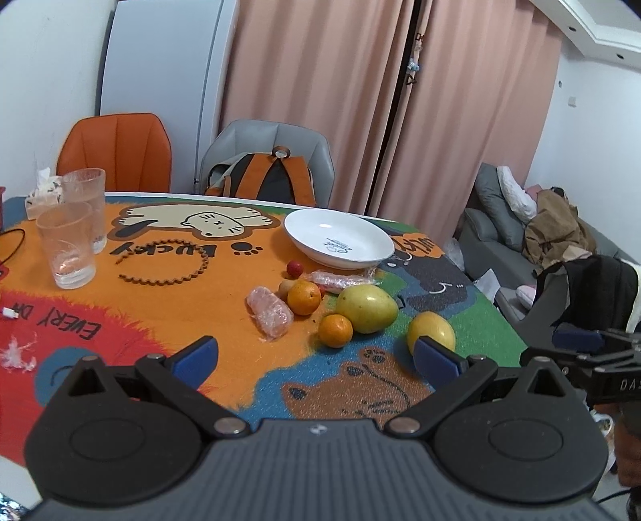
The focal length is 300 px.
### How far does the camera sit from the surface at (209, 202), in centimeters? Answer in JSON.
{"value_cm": 64.0}

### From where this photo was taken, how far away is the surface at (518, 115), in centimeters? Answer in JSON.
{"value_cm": 176.7}

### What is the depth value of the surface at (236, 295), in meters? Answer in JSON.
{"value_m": 0.389}

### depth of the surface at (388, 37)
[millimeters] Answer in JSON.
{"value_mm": 1328}

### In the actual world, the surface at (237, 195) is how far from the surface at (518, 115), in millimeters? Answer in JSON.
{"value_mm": 2308}

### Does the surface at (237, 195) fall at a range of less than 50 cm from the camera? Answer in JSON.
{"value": false}

